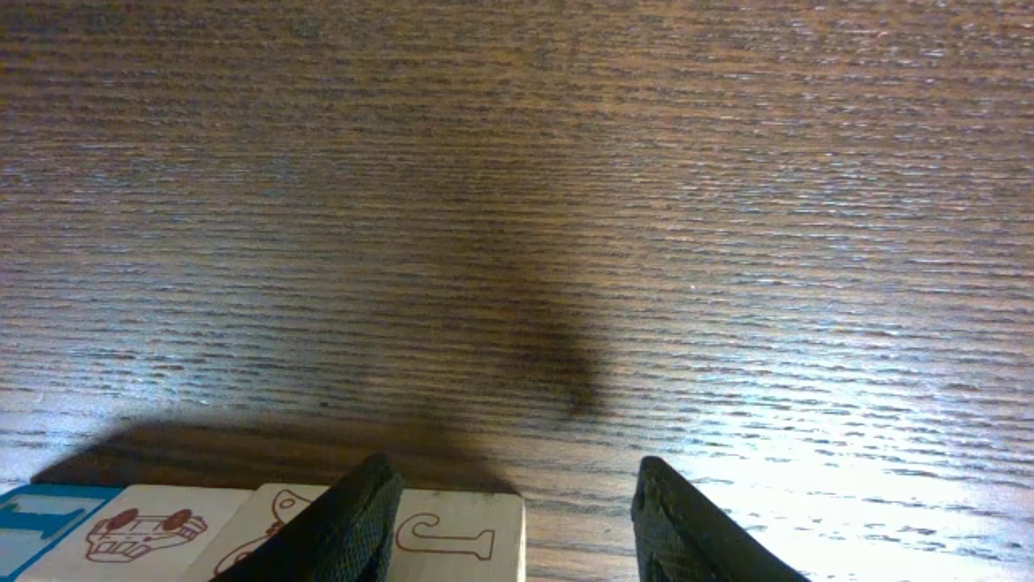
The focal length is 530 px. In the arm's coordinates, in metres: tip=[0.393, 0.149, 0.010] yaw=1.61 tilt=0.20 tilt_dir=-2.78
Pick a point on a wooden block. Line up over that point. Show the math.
Wooden block: pixel (149, 532)
Where the gripper would land: (517, 430)
Offset right in the image ≈ -0.075 m
Offset up in the image ≈ -0.017 m
Image right, in the arm's axes = (cos(yaw), sin(yaw)) = (cos(1.61), sin(1.61)) = (-0.039, 0.999)
Image up, in the arm's axes = (-sin(yaw), cos(yaw)) = (-0.999, -0.039)
Move = offset right × image right + offset up × image up = -0.075 × (-0.039, 0.999) + (-0.017) × (-0.999, -0.039) = (0.020, -0.074) m
Goal = tip + move = (0.393, 0.149) + (0.020, -0.074) = (0.413, 0.075) m
Distance to move = √(0.020² + (-0.074)²) = 0.077 m
Already lined up (within 0.02 m)? 0.077 ≥ 0.02, so no
